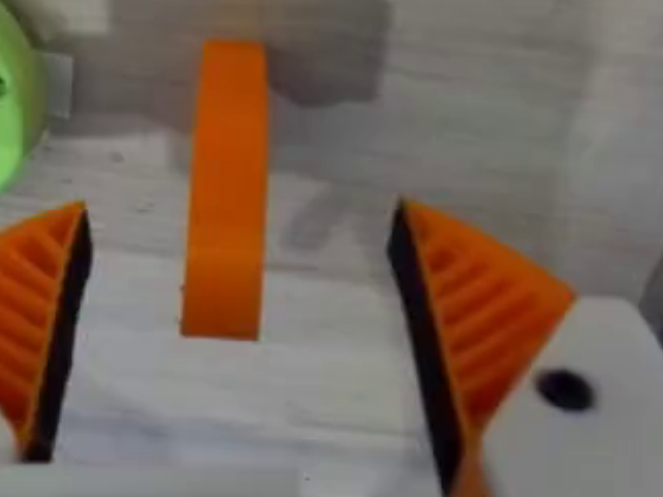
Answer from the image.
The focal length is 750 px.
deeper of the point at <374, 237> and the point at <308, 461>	The point at <308, 461>.
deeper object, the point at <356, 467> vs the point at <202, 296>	The point at <356, 467>.
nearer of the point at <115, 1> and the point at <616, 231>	The point at <115, 1>.
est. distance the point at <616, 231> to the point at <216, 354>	16.3cm.
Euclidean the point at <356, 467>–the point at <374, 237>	14.5cm.
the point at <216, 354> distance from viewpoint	31.9cm.
